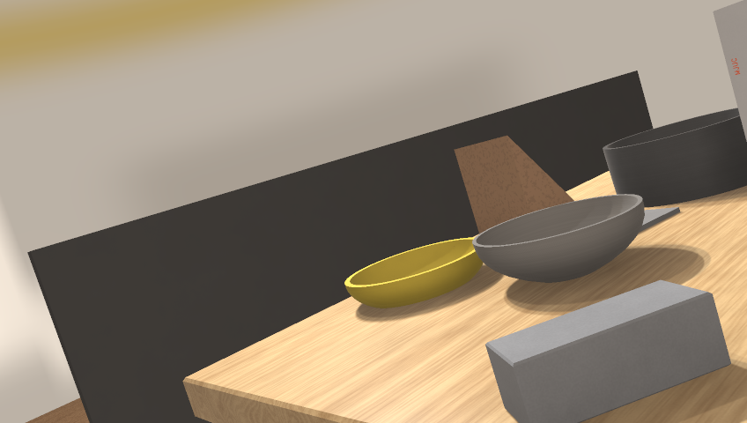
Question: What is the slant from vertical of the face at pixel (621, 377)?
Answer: 0 deg

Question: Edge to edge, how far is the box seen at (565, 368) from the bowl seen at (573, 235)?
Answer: 9.5 centimeters

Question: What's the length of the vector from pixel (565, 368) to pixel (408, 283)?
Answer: 21.0 centimeters

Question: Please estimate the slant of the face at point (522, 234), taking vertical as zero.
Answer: 26 deg

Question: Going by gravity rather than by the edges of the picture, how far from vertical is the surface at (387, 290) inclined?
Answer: 12 deg

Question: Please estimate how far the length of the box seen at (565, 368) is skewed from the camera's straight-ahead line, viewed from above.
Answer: 83 deg

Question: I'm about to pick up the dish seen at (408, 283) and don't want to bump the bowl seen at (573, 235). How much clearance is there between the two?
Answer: 1.3 centimeters

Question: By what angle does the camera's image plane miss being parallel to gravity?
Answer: 5 deg

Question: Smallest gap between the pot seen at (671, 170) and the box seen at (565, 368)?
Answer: 27.1 centimeters

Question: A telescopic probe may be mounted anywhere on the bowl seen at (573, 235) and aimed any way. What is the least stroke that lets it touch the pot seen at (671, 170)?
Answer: 9.9 centimeters

